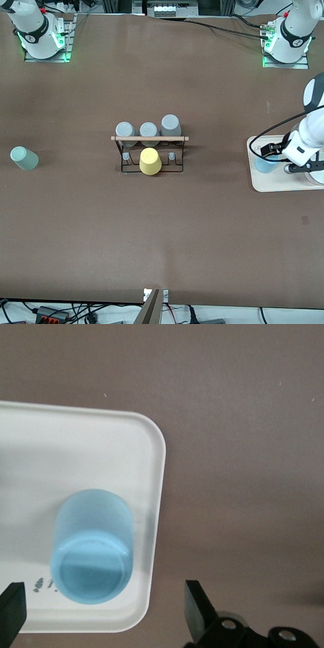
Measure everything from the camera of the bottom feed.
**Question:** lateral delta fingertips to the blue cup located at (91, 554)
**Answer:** For the blue cup located at (91, 554): 1.0 centimeters left.

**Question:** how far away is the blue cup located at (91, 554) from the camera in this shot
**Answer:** About 17.3 centimeters.

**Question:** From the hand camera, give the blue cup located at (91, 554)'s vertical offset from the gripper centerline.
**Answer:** Target offset 1.6 centimeters up.

